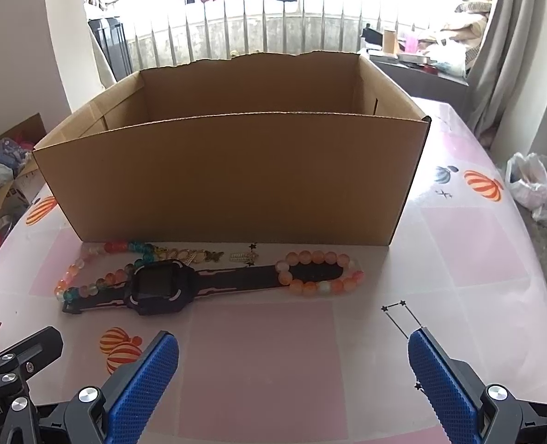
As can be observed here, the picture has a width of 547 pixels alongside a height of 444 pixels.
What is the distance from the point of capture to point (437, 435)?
0.354 feet

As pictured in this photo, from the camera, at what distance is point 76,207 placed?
0.219 m

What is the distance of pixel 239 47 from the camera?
200.1 cm

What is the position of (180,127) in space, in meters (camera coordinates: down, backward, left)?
(-0.060, -0.163, 0.058)

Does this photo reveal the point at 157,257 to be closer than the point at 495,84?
Yes

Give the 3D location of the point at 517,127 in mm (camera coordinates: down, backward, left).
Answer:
(-576, -1029, -1273)

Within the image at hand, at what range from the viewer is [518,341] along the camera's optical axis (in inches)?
5.51

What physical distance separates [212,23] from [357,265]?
237.0 centimetres

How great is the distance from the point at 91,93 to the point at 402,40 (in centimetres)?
153.5

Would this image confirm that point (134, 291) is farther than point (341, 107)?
No

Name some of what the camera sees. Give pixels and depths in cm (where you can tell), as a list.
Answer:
- thin gold chain (196, 255)
- black watch (159, 286): 18.6 cm
- thin black-star chain (243, 257)
- multicoloured bead bracelet (96, 272)
- orange bead bracelet (318, 274)
- table (270, 369): 15.6 cm

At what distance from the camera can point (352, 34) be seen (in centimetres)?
191.3

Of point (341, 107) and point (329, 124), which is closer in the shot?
point (329, 124)

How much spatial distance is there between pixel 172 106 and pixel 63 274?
263mm

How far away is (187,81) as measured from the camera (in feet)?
1.109

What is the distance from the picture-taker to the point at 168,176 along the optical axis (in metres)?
0.191

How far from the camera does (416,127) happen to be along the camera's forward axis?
0.142 meters

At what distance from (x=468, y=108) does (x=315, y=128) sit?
5.110 ft
